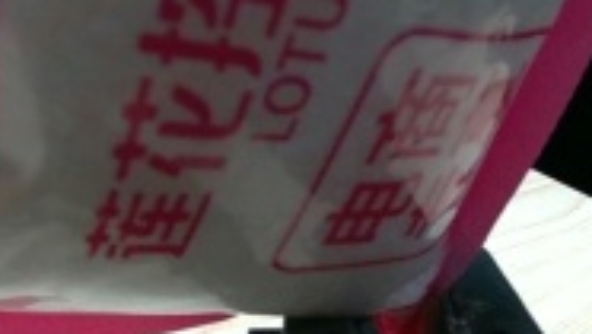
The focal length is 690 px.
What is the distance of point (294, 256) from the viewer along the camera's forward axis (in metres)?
0.07

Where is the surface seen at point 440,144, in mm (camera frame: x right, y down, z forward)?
(14, -2, 66)

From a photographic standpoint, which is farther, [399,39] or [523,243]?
[523,243]

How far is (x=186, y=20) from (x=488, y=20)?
25mm

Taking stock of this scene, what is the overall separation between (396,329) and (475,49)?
43 mm

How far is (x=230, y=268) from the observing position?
0.228 ft

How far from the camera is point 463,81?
6.2 cm

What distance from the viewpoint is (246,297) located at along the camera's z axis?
7.3cm

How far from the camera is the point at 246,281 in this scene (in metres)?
0.07

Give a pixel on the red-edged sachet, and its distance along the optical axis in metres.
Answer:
[132,84], 0.055 metres

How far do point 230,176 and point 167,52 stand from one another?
13mm

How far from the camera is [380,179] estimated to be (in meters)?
0.07

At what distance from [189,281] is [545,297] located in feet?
0.90

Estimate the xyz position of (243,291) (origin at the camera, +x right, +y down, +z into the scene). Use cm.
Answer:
(-0.5, 1.3, 7.3)

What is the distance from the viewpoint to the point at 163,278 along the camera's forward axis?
0.07 m

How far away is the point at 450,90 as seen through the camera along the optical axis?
2.46 inches

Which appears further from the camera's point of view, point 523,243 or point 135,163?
point 523,243
